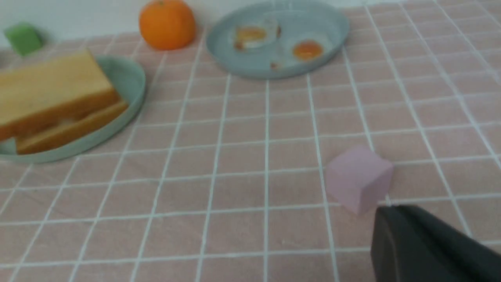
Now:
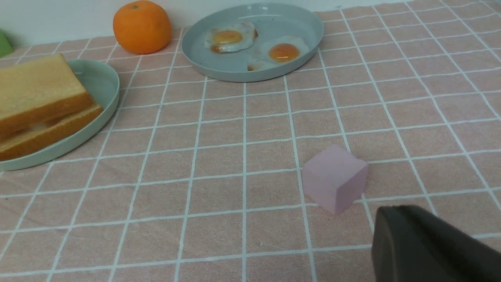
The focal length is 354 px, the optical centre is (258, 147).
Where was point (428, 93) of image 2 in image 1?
[454, 93]
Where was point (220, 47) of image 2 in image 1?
[244, 43]
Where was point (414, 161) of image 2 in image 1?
[440, 163]
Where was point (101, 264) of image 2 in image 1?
[126, 257]
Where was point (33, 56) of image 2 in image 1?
[61, 51]
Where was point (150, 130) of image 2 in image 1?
[174, 126]
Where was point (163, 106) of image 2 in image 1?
[187, 102]
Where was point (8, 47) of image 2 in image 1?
[36, 43]
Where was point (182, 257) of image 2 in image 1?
[205, 252]
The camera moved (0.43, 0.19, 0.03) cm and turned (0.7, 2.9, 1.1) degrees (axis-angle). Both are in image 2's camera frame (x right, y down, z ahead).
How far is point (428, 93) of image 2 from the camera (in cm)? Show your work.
Same point in image 1: (454, 93)
Lens distortion: small
Without the rotation = (454, 93) rotated by (-0.7, -2.9, -1.1) degrees = (430, 95)
Shift in x = 430 - 428 = 2 px, too small to triangulate
Depth ~ 37.3 cm
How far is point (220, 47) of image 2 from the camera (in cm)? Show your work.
Same point in image 1: (244, 43)
Lens distortion: small
Without the rotation = (244, 43) rotated by (-0.7, -2.9, -1.1) degrees = (224, 48)
Shift in x = 224 - 220 = 4 px, too small to triangulate
Depth ~ 47.1 cm
